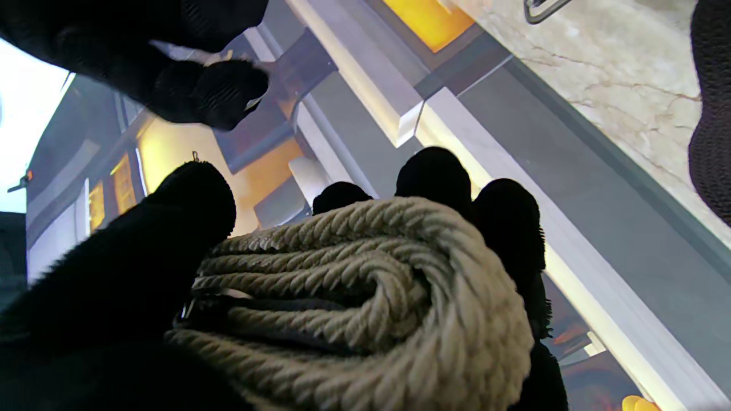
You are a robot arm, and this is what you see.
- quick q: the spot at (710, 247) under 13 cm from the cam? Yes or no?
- No.
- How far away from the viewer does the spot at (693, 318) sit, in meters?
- 0.280 m.
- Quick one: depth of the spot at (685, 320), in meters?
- 0.282 m.
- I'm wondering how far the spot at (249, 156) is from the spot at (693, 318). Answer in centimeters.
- 58.5 cm.
